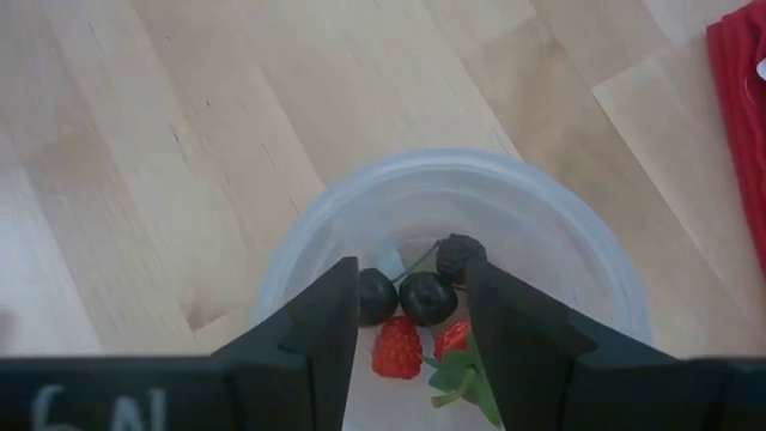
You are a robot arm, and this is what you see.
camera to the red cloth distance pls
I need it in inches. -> 6.9
